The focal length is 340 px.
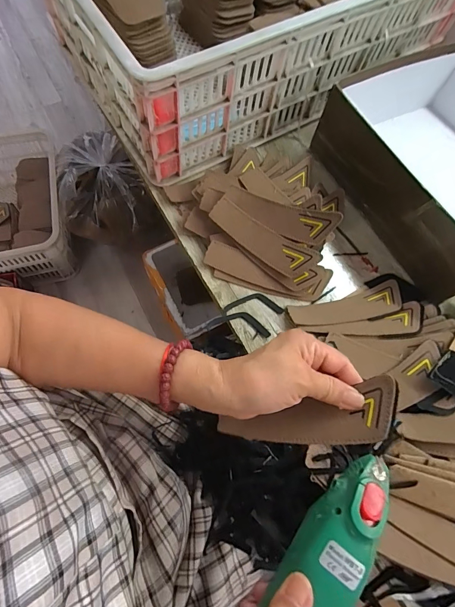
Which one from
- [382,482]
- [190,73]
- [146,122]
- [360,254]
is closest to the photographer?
[382,482]

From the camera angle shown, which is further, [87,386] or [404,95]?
[404,95]

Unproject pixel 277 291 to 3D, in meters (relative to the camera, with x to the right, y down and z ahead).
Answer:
(0.064, -0.019, 0.463)

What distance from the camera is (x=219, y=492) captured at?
380 mm

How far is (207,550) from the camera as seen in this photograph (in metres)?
0.37

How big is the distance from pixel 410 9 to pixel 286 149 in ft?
0.85

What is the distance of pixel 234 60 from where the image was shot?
38.4cm

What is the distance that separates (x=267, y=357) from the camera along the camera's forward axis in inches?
10.73

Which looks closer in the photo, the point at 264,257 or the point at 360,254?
the point at 264,257

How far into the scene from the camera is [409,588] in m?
0.36

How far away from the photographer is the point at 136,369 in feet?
0.91

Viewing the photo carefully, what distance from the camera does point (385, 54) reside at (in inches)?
21.98

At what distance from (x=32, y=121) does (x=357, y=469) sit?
1.67 meters

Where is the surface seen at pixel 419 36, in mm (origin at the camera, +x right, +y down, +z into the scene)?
(322, -457, 571)

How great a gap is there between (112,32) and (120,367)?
36.5cm

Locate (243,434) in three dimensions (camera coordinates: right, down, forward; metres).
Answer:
(0.012, 0.115, 0.317)

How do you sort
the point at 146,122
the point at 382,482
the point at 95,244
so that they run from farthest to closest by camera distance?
the point at 95,244
the point at 146,122
the point at 382,482

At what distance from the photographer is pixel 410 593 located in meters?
0.36

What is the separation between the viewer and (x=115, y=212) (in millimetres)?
897

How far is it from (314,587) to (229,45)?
18.97 inches

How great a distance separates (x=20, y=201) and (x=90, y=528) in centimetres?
112.1

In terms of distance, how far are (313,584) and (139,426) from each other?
235 mm

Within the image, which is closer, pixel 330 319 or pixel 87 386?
pixel 87 386
